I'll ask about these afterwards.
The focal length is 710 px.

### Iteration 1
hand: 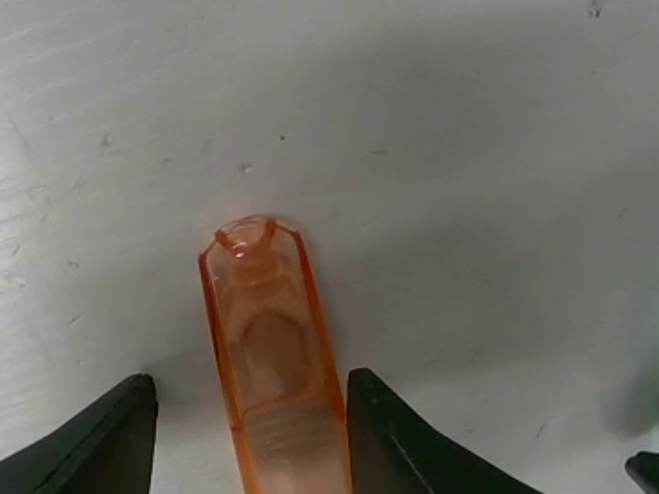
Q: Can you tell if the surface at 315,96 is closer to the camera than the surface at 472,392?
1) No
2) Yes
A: 2) Yes

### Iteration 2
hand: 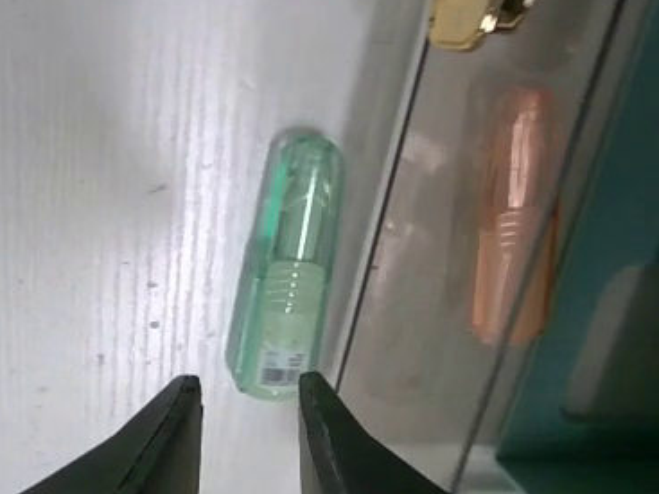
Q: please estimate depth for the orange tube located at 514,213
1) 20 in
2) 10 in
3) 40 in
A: 2) 10 in
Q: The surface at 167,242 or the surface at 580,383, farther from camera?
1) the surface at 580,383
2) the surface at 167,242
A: 1) the surface at 580,383
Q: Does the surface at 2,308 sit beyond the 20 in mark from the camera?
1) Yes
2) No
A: 2) No
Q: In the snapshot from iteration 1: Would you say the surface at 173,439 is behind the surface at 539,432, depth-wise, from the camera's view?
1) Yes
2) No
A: 2) No
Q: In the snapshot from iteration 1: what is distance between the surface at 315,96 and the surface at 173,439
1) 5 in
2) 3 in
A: 2) 3 in

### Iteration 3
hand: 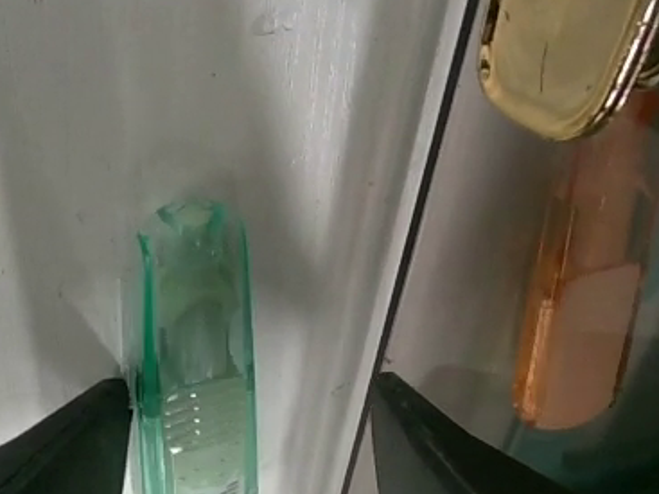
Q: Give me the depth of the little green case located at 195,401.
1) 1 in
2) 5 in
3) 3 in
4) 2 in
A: 2) 5 in
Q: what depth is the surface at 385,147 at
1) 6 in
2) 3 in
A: 1) 6 in
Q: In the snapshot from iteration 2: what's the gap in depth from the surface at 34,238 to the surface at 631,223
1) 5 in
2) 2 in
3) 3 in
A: 3) 3 in
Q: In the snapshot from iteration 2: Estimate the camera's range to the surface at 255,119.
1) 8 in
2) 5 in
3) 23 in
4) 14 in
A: 1) 8 in
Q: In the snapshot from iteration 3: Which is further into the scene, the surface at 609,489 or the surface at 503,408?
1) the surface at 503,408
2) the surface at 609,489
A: 2) the surface at 609,489
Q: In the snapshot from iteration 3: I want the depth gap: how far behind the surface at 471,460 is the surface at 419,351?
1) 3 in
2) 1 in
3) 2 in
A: 1) 3 in
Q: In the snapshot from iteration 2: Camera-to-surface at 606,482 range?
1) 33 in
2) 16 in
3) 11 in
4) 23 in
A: 3) 11 in
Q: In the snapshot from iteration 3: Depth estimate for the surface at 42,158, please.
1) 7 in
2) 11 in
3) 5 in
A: 3) 5 in
